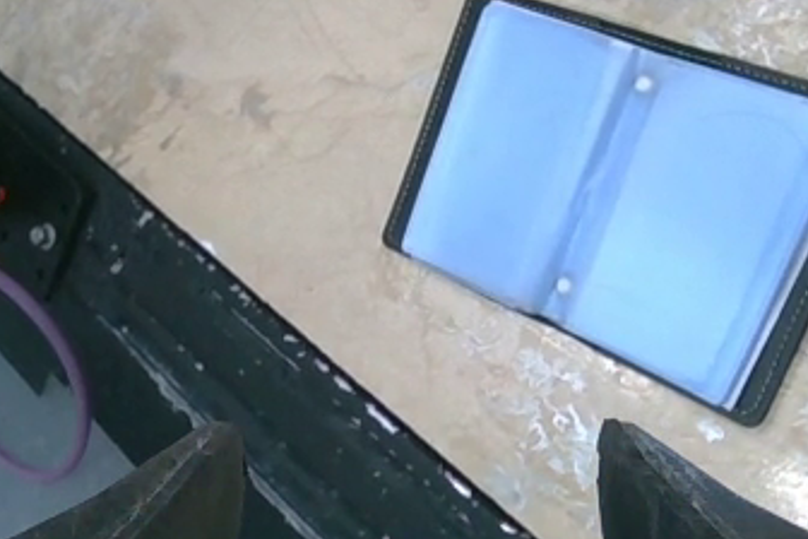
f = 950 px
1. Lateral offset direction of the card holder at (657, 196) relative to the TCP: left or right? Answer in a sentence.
The lateral correction needed for the card holder at (657, 196) is to the right.
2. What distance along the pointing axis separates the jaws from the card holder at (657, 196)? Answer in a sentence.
Along where the gripper points, the separation between its tips and the card holder at (657, 196) is 14.7 centimetres.
